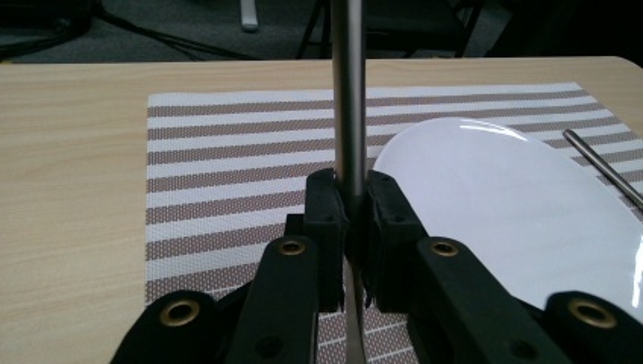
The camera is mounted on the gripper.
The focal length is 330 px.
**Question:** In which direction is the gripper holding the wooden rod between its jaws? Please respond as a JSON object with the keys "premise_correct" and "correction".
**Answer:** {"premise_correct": false, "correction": "The rod held between the gripper's jaws appears to be metal, not wooden."}

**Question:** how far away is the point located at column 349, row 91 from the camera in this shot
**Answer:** It's 8.5 centimetres away.

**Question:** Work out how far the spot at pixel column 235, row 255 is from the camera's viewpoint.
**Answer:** I'd say 18.7 centimetres.

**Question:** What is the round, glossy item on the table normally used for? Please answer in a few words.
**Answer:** Serving or holding food.

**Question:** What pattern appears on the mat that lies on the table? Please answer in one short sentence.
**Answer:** The mat has alternating white and brownish stripes.

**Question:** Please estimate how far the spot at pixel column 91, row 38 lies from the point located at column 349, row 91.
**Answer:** That's roughly 164.2 centimetres.

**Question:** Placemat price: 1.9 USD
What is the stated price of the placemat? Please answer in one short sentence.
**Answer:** The stated price of the placemat is 1.9 USD.

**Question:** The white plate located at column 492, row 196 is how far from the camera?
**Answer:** Roughly 24.1 centimetres.

